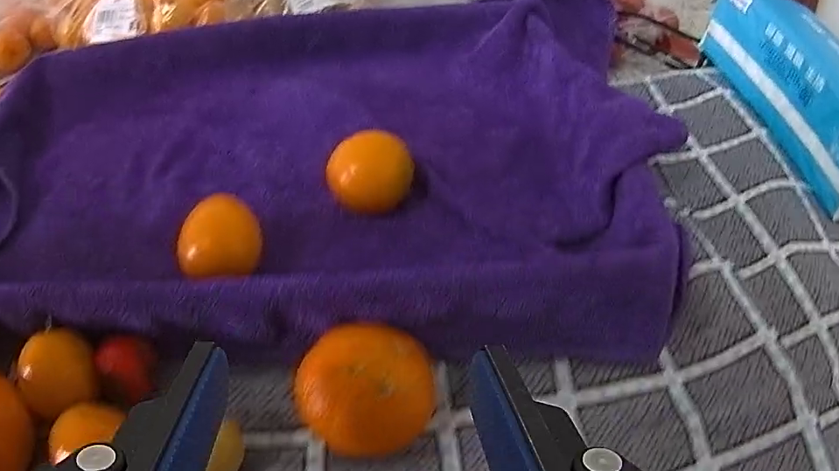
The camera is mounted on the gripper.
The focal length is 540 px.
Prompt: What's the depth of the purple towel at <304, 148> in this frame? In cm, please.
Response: 25.9 centimeters

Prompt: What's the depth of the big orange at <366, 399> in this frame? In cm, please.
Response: 14.4 centimeters

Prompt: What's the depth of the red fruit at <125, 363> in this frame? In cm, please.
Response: 16.5 centimeters

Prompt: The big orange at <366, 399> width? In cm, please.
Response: 4.3 centimeters

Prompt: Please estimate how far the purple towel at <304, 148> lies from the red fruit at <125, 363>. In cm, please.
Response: 13.6 centimeters

